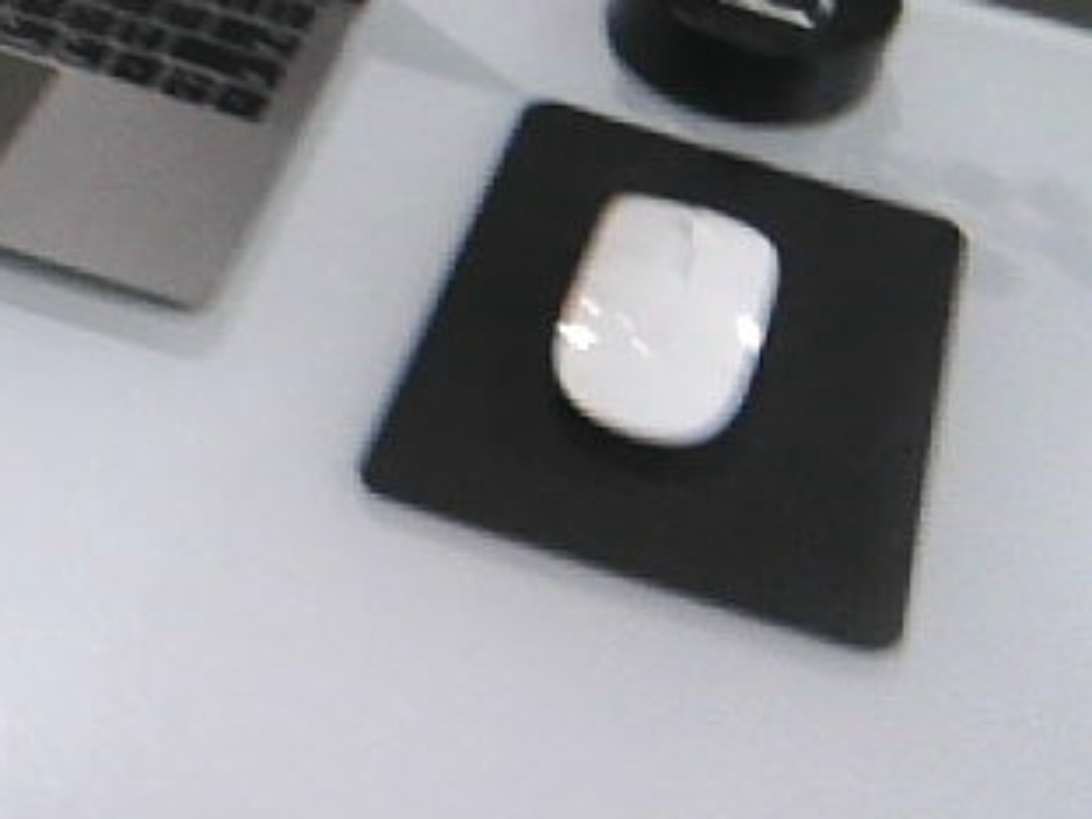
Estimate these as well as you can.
| the white mouse_width | 6.0 centimeters. |
| camera depth of the white mouse | 52.6 centimeters. |
